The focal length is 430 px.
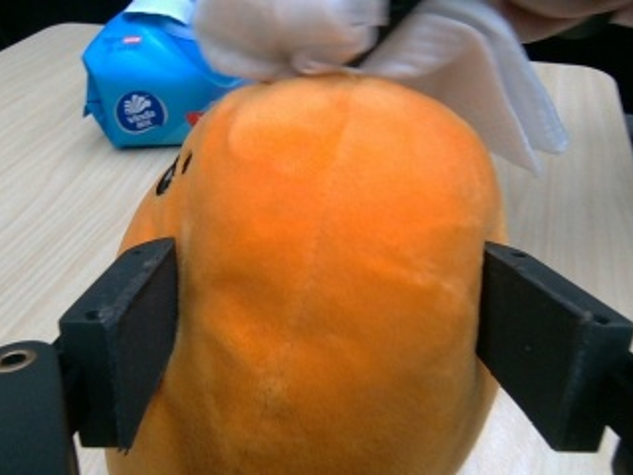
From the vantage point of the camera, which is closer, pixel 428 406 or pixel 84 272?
pixel 428 406

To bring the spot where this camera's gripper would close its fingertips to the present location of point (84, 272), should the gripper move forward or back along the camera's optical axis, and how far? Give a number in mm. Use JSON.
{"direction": "forward", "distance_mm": 111}

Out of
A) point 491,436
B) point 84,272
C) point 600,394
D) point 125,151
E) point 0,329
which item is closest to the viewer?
point 600,394

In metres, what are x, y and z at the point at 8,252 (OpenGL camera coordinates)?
(-0.180, -0.009, -0.236)

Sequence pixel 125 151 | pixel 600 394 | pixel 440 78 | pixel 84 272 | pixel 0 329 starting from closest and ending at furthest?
pixel 600 394 → pixel 440 78 → pixel 0 329 → pixel 84 272 → pixel 125 151

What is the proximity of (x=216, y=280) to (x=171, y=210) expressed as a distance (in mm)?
22

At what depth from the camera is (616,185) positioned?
0.269 m

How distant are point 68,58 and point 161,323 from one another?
46.9cm

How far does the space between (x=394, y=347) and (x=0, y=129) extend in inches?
15.37

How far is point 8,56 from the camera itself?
439 millimetres

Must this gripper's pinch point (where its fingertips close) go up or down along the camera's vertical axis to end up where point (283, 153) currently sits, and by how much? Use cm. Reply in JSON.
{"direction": "up", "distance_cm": 2.3}

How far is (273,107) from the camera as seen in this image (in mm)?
84

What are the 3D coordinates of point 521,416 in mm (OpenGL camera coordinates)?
(79, -69, -171)

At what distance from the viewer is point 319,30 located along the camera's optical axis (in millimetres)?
99

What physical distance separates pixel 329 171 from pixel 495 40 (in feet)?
0.252

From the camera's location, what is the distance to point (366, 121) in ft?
0.273

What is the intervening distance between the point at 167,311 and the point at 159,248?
0.043ft

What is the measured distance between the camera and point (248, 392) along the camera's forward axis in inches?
2.85

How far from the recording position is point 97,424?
0.204ft

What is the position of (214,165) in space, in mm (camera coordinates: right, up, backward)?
(-20, 14, -82)

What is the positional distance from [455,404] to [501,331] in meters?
0.017

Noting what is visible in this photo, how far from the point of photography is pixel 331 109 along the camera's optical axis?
0.275ft

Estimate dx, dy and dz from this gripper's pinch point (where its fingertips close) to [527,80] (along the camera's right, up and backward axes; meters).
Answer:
(0.060, 0.053, -0.014)

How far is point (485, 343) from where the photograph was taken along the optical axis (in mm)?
87

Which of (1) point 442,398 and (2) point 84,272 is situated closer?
(1) point 442,398

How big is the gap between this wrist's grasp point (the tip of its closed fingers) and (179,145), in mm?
230
